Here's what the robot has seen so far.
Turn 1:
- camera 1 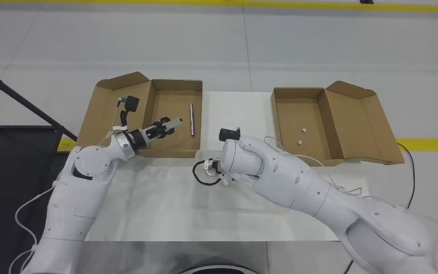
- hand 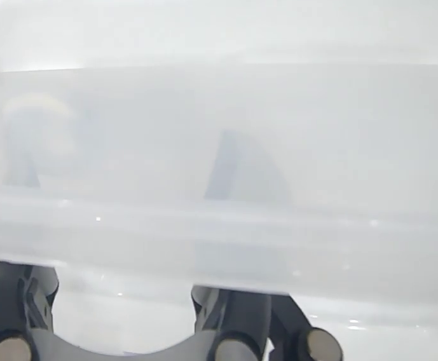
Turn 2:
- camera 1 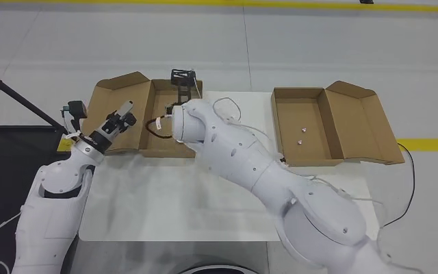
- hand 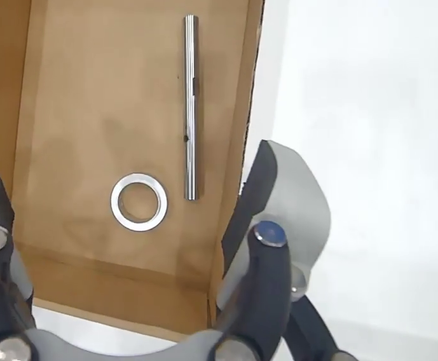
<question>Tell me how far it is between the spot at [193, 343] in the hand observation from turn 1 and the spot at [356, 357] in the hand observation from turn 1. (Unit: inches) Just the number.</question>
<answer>8.6</answer>
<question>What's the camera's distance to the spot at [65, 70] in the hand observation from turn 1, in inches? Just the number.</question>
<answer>4.7</answer>
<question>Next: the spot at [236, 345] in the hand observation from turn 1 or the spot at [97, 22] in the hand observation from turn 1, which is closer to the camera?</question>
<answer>spot at [236, 345] in the hand observation from turn 1</answer>
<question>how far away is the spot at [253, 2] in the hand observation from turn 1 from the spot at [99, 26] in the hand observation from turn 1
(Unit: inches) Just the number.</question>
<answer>2.4</answer>
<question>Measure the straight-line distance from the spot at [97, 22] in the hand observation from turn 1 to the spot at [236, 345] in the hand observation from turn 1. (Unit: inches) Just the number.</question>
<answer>4.6</answer>
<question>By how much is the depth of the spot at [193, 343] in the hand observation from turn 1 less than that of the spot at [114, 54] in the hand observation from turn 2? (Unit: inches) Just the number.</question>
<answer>8.0</answer>
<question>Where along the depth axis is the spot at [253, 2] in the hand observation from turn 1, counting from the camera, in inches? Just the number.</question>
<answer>4.4</answer>
